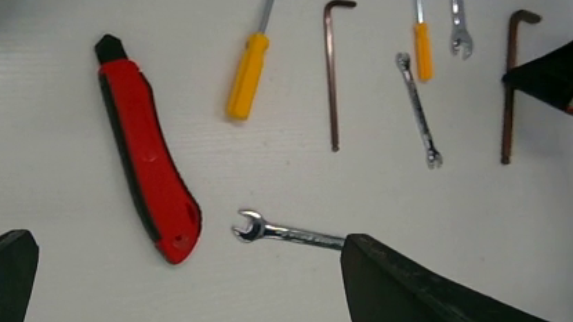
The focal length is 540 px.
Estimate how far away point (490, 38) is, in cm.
52.0
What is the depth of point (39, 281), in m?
0.347
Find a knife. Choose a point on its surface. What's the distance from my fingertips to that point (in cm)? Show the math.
Where the fingertips would meet: pixel (188, 242), depth ~ 14.9 cm
Knife: pixel (148, 162), depth ~ 35.6 cm
Forward = object depth - fingertip depth = 35.6 - 14.9 = 20.7 cm
Right of the fingertips ~ -3.4 cm
Down from the fingertips ~ -2.9 cm
Straight-line distance = sqrt(forward**2 + right**2 + down**2) = sqrt(20.7**2 + (-3.4)**2 + (-2.9)**2) = 21.2 cm
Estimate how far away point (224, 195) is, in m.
0.401
